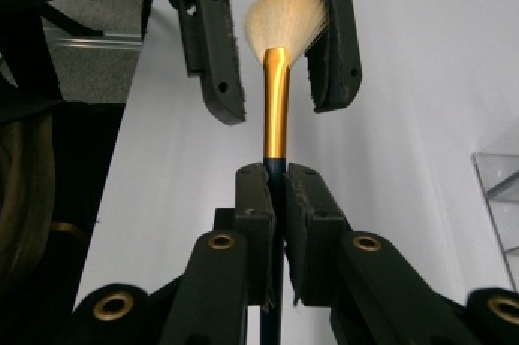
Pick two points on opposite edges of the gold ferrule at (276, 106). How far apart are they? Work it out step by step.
Real size ~ 2.9 cm
Edge pixels: (276, 48), (276, 157)
Size in the image = 157 - 48 = 109 px
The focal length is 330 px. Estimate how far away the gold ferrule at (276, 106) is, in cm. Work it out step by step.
Depth = focal length * real size / size in the image = 330 * 2.9 / 109 = 8.8 cm
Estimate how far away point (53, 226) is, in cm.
33.8
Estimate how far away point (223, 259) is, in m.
0.06
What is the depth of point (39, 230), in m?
0.32
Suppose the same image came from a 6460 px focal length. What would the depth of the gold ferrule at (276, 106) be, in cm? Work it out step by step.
Depth = focal length * real size / size in the image = 6460 * 2.9 / 109 = 171.9 cm
